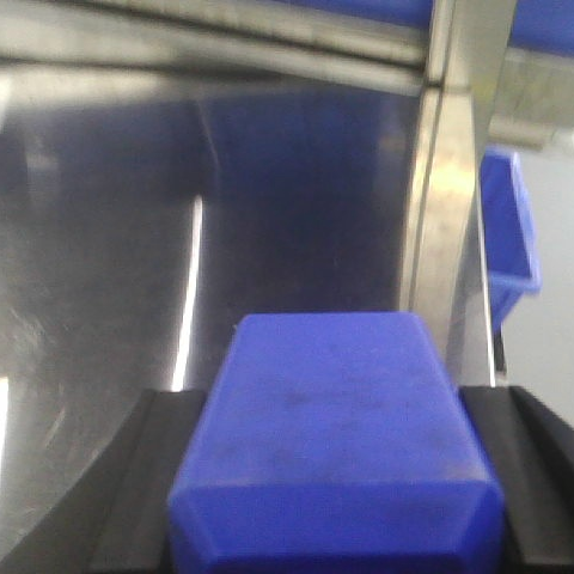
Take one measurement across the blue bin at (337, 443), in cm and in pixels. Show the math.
True span ~ 3.9 cm
Edges: (190, 443), (478, 443)
Apparent span = 478 - 190 = 288 px
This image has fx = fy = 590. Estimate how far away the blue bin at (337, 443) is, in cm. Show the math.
Depth = focal length * true span / apparent span = 590 * 3.9 / 288 = 8.0 cm
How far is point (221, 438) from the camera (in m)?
0.082
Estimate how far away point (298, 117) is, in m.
0.517
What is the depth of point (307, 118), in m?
0.515
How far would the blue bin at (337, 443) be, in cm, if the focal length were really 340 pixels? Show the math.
Depth = focal length * true span / apparent span = 340 * 3.9 / 288 = 4.6 cm
